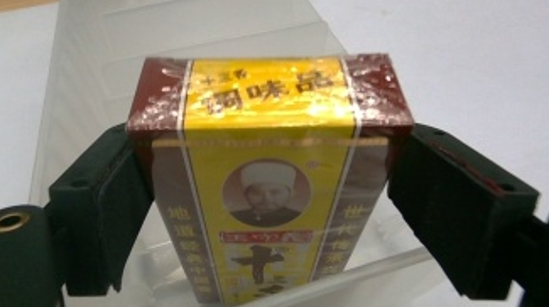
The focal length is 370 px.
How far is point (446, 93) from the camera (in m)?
0.252
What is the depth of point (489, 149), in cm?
22.0
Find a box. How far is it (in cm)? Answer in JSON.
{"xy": [267, 135], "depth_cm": 7.7}
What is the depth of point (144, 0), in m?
0.258
